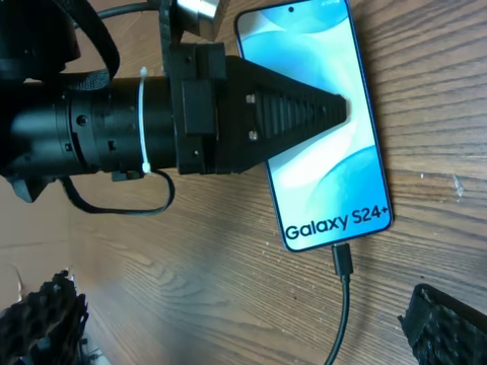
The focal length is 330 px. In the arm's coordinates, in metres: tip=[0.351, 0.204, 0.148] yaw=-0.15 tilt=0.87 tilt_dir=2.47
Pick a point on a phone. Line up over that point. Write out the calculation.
Phone: at (297, 37)
Going straight down, the gripper lands at: (434, 231)
Error right in the picture ≈ -0.065 m
Error up in the picture ≈ 0.122 m
Picture right, in the arm's axes = (cos(yaw), sin(yaw)) = (cos(-0.15), sin(-0.15)) = (0.989, -0.149)
Picture up, in the arm's axes = (-sin(yaw), cos(yaw)) = (0.149, 0.989)
Move = error right * picture right + error up * picture up = -0.065 * (0.989, -0.149) + 0.122 * (0.149, 0.989) = (-0.046, 0.130) m
Goal = tip + move = (0.351, 0.204) + (-0.046, 0.130) = (0.305, 0.334) m
Distance to move = sqrt((-0.046)^2 + 0.130^2) = 0.138 m
Lined up before moving (within 0.02 m)? 0.138 >= 0.02, so no
